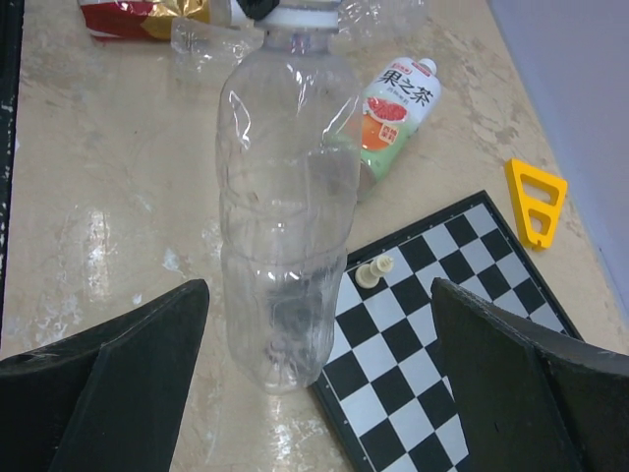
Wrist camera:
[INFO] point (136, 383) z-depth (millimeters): 93
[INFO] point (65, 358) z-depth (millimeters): 75
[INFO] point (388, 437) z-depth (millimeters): 361
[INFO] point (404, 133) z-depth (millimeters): 424
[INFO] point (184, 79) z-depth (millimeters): 464
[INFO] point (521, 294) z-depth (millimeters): 458
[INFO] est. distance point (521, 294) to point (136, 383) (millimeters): 463
